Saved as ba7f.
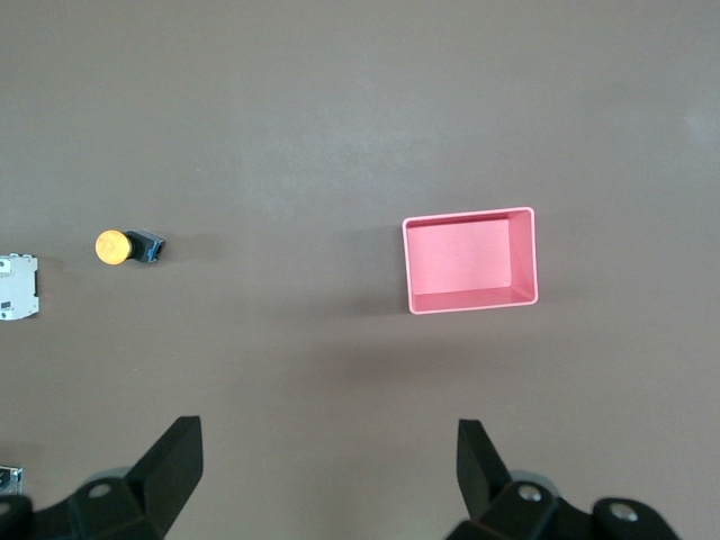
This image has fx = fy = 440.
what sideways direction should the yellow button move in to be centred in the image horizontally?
right
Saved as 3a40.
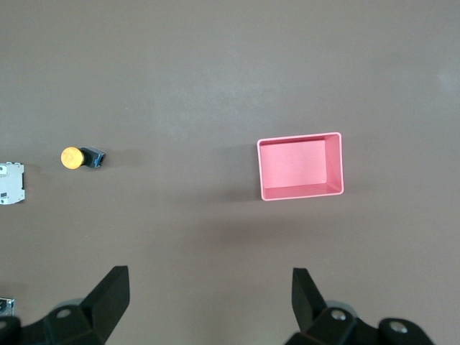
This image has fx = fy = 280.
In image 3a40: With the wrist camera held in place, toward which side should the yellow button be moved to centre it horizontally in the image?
right
